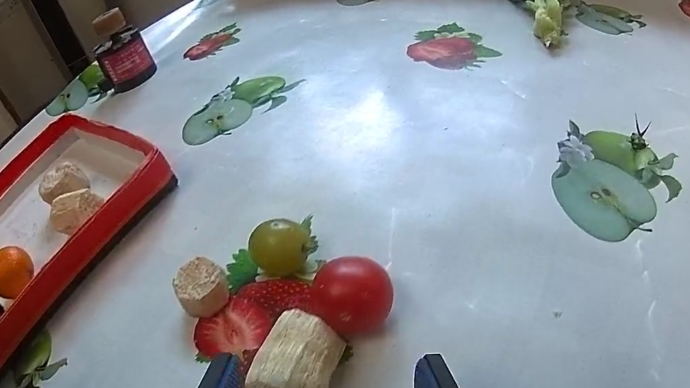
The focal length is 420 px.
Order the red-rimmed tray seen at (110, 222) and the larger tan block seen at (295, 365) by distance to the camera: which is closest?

larger tan block

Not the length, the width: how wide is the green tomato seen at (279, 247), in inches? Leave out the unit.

1.1

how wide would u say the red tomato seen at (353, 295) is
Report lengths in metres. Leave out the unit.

0.030

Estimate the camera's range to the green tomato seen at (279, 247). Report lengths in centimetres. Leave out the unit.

18.3

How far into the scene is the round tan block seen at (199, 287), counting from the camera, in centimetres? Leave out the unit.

18.2

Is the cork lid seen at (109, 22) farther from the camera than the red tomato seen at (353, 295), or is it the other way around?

cork lid

